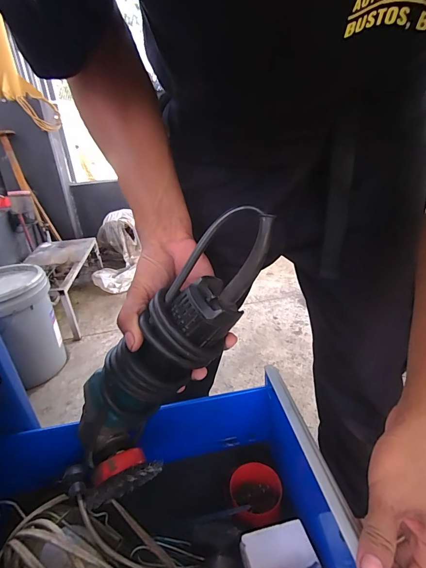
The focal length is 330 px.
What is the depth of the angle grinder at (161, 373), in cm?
33.4
